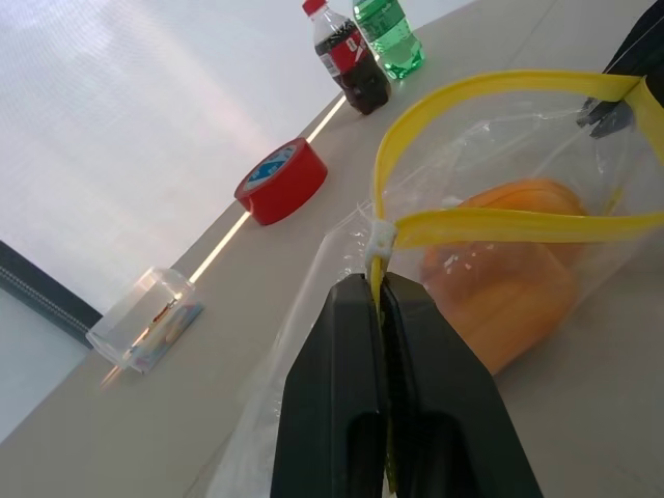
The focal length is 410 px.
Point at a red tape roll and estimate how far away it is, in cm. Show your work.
Pixel: (292, 173)
Edge pixels: (249, 211), (316, 153)
Apparent span = √((316 − 249)² + (211 − 153)²) = 89 px
Physical span ≈ 10.4 cm
Depth = focal length × physical span / apparent span = 410 × 10.4 / 89 = 47.9 cm
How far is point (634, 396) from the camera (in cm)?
12.8
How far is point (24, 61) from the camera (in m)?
0.66
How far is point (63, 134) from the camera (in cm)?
70.1
